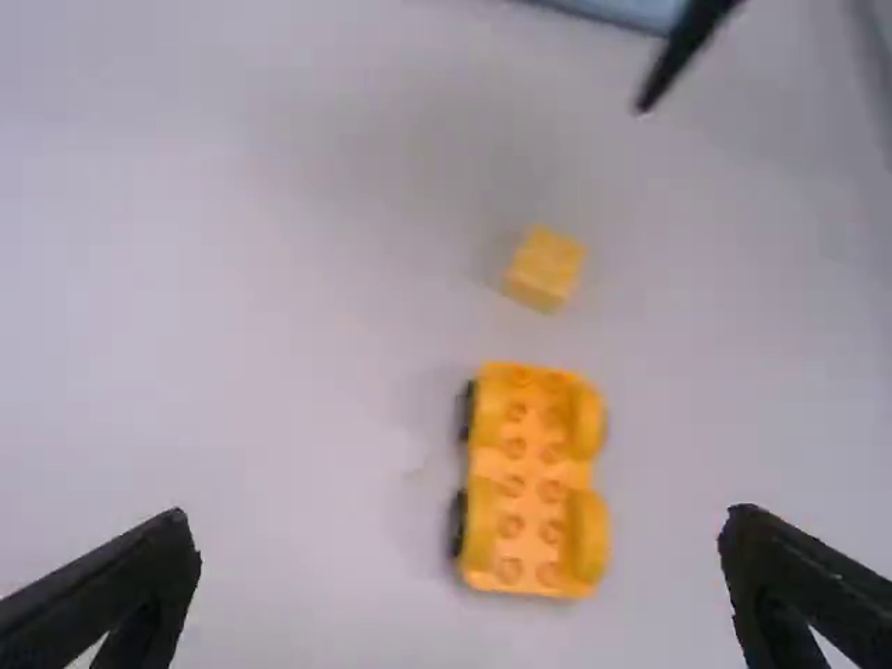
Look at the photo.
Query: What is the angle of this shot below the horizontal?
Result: About 61°
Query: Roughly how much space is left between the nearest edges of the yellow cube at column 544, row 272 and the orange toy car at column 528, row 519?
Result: About 4.4 centimeters
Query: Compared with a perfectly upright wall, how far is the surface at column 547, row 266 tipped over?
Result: About 87°
